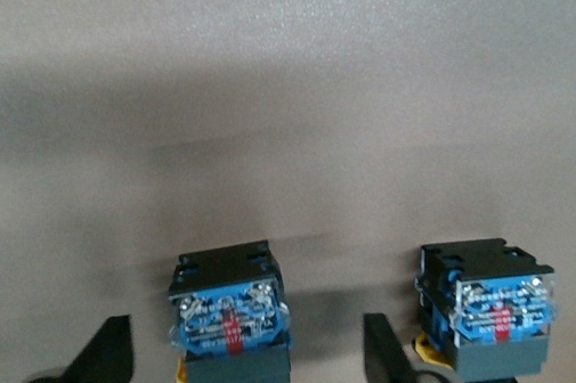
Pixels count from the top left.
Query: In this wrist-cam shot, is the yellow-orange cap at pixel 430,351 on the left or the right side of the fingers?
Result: right
